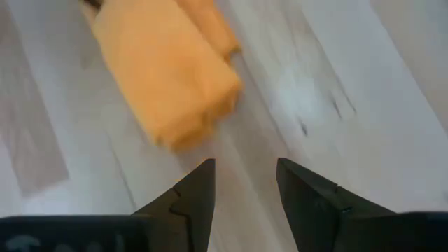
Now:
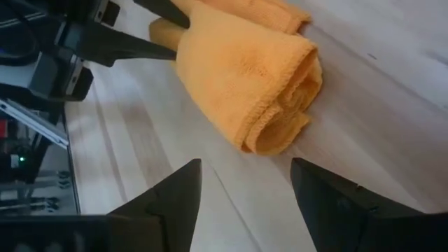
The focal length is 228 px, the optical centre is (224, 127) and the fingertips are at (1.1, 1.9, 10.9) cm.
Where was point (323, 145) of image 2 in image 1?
[216, 151]
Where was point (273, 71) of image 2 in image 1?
[206, 89]
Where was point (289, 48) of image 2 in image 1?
[223, 79]
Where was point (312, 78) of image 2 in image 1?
[229, 102]
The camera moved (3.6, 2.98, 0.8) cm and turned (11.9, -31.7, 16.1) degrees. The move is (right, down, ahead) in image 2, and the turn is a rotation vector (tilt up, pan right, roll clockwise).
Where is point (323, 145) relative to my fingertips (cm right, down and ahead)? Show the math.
Match in image 1: (216, 151)
Lens distortion: small
Corrected for the turn = (216, 151) rotated by (-11.9, 31.7, -16.1) degrees = (373, 190)
Shift in x = 373 - 323 = 50 px
Pixels from centre = 373 - 224 = 149 px
Depth = (focal length · move right - pixels from centre · move ahead) / shift = (228 · 3.6 - 149 · 0.8) / 50 = (820.8 - 119.2) / 50 = 701.6 / 50 = 14.0 cm
Right of the camera = (x - centre x) · depth / focal length = (323 - 224) · 14.0 / 228 = 6.1 cm
Down from the camera = (y - centre y) · depth / focal length = (145 - 127) · 14.0 / 228 = 1.1 cm
From the fingertips = (right, down, depth) - fingertips = (6.1, 1.1, 14.0) - (1.1, 1.9, 10.9) = (5.0, -0.8, 3.1) cm
Would closing now pinch that exact spot? no
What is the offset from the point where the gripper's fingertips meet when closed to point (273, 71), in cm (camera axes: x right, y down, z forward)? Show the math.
Match in image 1: (206, 89)
Lens distortion: small
Corrected for the turn = (206, 89) rotated by (-11.9, 31.7, -16.1) degrees = (335, 124)
Shift in x = 335 - 273 = 62 px
Pixels from centre = 335 - 224 = 111 px
Depth = (focal length · move right - pixels from centre · move ahead) / shift = (228 · 3.6 - 111 · 0.8) / 62 = (820.8 - 88.8) / 62 = 732 / 62 = 11.8 cm
Right of the camera = (x - centre x) · depth / focal length = (273 - 224) · 11.8 / 228 = 2.5 cm
Down from the camera = (y - centre y) · depth / focal length = (71 - 127) · 11.8 / 228 = -2.9 cm
From the fingertips = (right, down, depth) - fingertips = (2.5, -2.9, 11.8) - (1.1, 1.9, 10.9) = (1.4, -4.8, 0.9) cm
Would closing now pinch that exact spot? no
